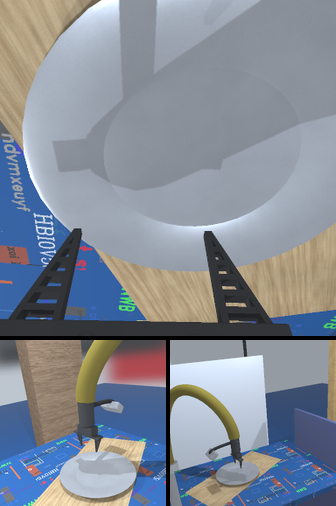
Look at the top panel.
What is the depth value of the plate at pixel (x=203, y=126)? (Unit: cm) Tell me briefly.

The depth of the plate at pixel (x=203, y=126) is 18.0 centimetres.

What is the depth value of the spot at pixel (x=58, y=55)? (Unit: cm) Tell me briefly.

The depth of the spot at pixel (x=58, y=55) is 14.0 centimetres.

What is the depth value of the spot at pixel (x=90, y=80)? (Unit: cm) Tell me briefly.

The depth of the spot at pixel (x=90, y=80) is 15.2 centimetres.

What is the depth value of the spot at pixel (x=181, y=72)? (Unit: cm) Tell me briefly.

The depth of the spot at pixel (x=181, y=72) is 15.9 centimetres.

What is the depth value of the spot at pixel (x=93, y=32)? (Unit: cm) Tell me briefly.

The depth of the spot at pixel (x=93, y=32) is 13.5 centimetres.

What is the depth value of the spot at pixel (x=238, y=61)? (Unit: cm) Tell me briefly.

The depth of the spot at pixel (x=238, y=61) is 15.5 centimetres.

